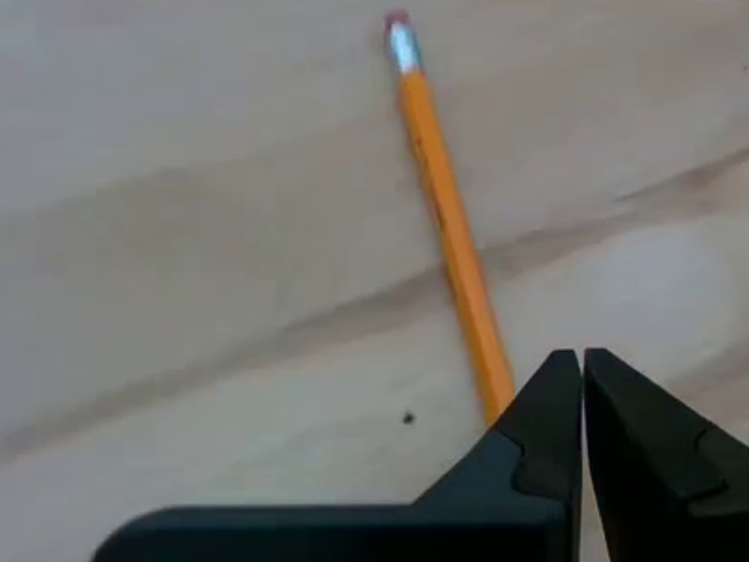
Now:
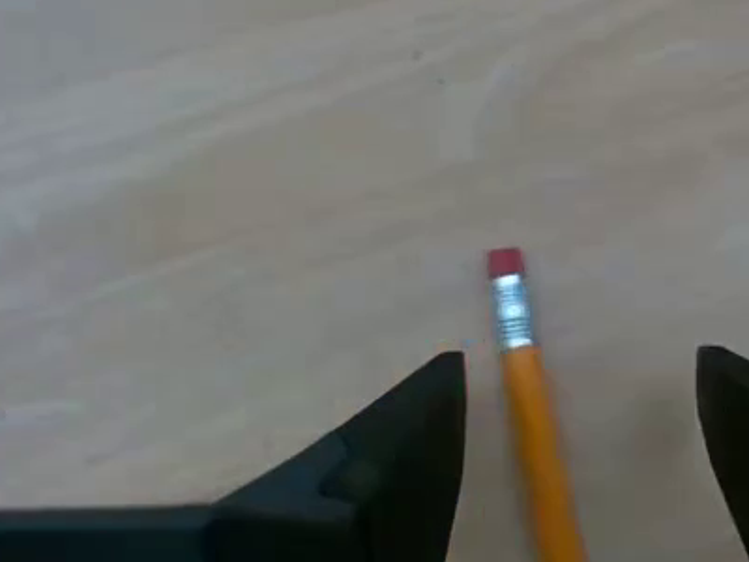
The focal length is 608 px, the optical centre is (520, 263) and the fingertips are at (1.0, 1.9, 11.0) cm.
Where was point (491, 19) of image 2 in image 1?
out of view
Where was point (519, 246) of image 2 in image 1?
[407, 11]
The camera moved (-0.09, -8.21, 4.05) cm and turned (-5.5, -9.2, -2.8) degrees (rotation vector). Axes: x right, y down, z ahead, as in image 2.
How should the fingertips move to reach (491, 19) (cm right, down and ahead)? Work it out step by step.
In image 1: out of view, so can't triangulate
Depth by eye: about 13.9 cm
Right of the camera = (x - centre x) * depth / focal length = (491 - 520) * 13.9 / 608 = -0.7 cm
Down from the camera = (y - centre y) * depth / focal length = (19 - 263) * 13.9 / 608 = -5.6 cm
Offset = (right, down, depth) - fingertips = (-0.7, -5.6, 13.9) - (1.0, 1.9, 11.0) = (-1.7, -7.5, 2.9) cm
Between the fingers? no
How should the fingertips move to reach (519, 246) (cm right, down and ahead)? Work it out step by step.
In image 1: (407, 11)
Lens distortion: small
With the camera's turn undone = (407, 11) rotated by (5.5, 9.2, 2.8) degrees = (517, -59)
Disparity in y = -59 - 246 = -305 px
Pixels from centre = -59 - 263 = -322 px
Depth = (focal length * move down - pixels from centre * move ahead) / disparity = (608 * (-8.21) - (-322) * 4.05) / (-305) = (-4991.68 - (-1304.1)) / (-305) = -3687.58 / (-305) = 12.1 cm
Right of the camera = (x - centre x) * depth / focal length = (519 - 520) * 12.1 / 608 = 0.0 cm
Down from the camera = (y - centre y) * depth / focal length = (246 - 263) * 12.1 / 608 = -0.3 cm
Offset = (right, down, depth) - fingertips = (0.0, -0.3, 12.1) - (1.0, 1.9, 11.0) = (-1.0, -2.2, 1.1) cm
Between the fingers? no
